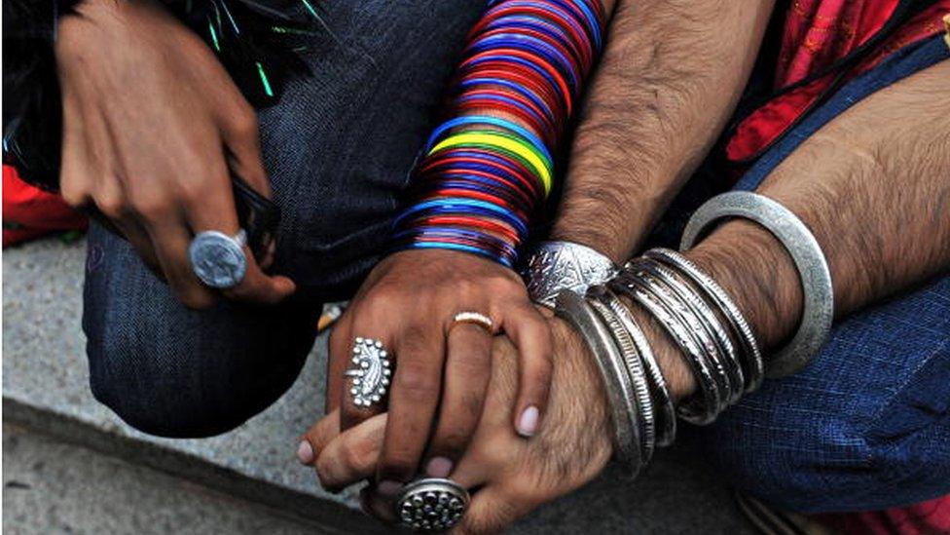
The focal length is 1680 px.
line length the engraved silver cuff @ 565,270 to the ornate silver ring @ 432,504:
6 inches
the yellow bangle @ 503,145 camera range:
31 inches
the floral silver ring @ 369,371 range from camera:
28 inches
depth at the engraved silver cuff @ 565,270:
31 inches
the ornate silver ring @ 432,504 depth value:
28 inches
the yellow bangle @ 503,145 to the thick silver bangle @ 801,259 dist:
6 inches
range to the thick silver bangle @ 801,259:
29 inches
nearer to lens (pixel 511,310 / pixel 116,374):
Pixel 511,310
